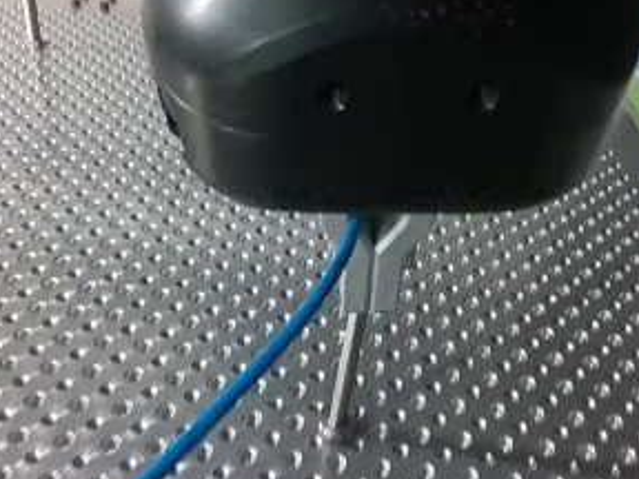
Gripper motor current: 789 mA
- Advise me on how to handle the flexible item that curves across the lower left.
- Move it gently without pulling hard, kinking it or letting it snag.
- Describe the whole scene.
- A glossy black rounded housing fills the top of the view, above a grey metallic surface covered in a regular pattern of small dimples or holes. Grey jaws below the housing are at a thin metal rod, and a blue cable curves down to the lower left. Part of another thin post is visible in the upper left corner.
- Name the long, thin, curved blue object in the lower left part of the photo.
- A blue cable
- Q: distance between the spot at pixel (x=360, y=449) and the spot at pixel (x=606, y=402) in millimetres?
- Approximately 135 mm.
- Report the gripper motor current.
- The gripper motor current is 789 mA.
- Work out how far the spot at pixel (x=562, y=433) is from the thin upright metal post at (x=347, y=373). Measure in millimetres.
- roughly 121 mm
